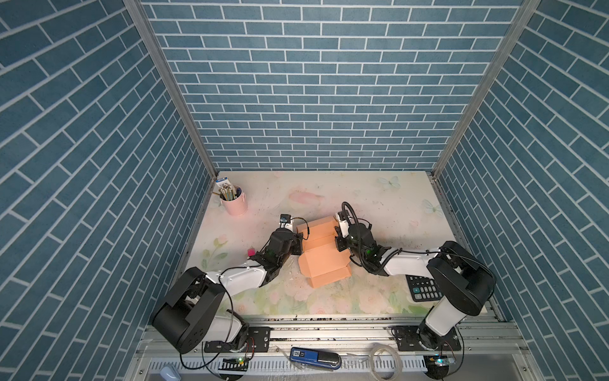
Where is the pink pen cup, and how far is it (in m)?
(240, 204), 1.012 m
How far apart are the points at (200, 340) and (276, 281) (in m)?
0.432
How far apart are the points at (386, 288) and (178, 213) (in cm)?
87.6
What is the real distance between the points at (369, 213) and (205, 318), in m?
0.802
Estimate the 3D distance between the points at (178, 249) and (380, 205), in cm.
90.2
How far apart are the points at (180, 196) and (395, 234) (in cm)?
92.0
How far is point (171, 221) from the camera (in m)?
0.909
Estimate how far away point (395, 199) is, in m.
1.136
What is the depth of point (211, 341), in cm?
74.4
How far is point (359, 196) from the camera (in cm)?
114.9
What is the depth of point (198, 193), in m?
1.126
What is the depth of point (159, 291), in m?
0.844
